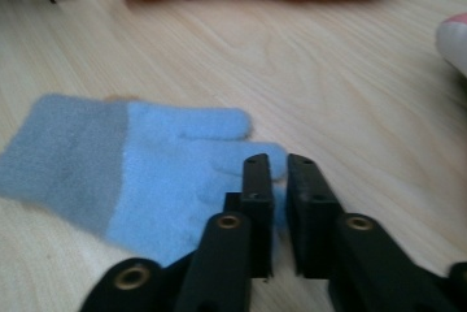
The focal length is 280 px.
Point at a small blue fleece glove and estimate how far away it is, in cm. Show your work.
Pixel: (129, 165)
Endpoints: (108, 239), (164, 106)
Size in pixels = sqrt((164 - 108)^2 + (239 - 106)^2) = 144 px
Physical size: about 6.7 cm
Depth = focal length * physical size / size in pixels = 280 * 6.7 / 144 = 13.0 cm
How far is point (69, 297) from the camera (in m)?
0.112
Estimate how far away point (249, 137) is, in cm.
14.0
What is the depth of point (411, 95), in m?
0.145
